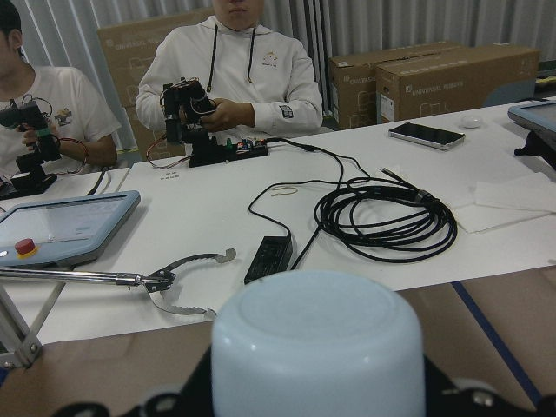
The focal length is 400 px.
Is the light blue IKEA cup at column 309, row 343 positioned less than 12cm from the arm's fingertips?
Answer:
Yes.
